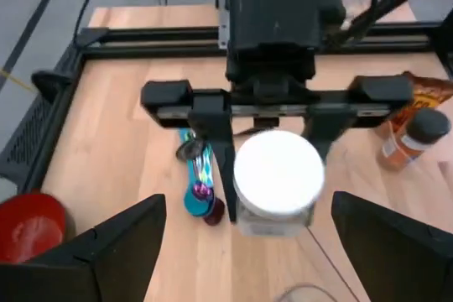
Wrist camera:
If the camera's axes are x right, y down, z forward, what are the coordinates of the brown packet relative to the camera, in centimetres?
(28.9, -8.5, 36.5)
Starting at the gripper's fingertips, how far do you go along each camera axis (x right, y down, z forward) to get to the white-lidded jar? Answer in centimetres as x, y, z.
(1.9, -0.7, 2.8)
